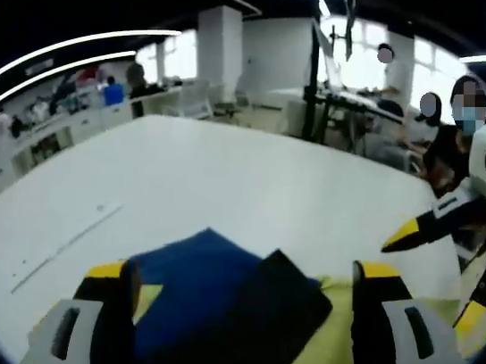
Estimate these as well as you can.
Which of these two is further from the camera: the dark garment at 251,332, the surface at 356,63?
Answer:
the surface at 356,63
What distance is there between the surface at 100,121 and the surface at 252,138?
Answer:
193.2 centimeters
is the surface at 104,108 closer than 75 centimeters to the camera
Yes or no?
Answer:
no
